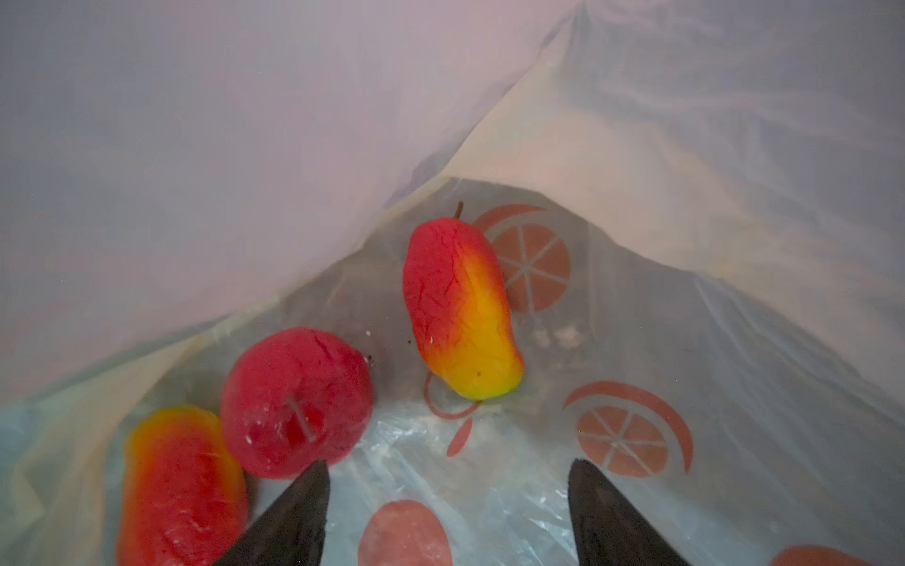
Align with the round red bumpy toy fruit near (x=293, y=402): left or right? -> left
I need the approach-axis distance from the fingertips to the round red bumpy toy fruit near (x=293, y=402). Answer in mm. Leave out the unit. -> 37
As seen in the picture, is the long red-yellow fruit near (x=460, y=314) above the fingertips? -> yes
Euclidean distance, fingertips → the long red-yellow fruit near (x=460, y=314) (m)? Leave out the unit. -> 0.058
